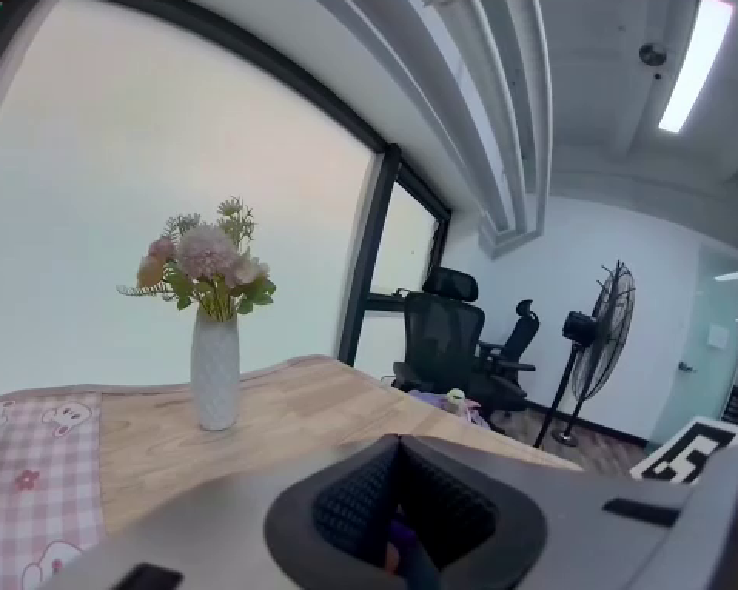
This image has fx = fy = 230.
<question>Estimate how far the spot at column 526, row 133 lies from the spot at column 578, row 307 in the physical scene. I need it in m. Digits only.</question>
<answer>2.17</answer>
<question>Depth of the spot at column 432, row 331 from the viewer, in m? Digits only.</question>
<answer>1.29</answer>
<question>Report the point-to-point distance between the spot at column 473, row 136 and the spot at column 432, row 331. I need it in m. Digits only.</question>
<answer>1.25</answer>
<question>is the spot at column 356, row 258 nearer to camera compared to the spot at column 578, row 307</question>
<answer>yes</answer>
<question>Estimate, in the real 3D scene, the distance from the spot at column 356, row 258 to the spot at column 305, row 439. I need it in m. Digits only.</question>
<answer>1.05</answer>
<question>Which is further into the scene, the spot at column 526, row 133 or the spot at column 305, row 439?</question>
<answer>spot at column 526, row 133</answer>
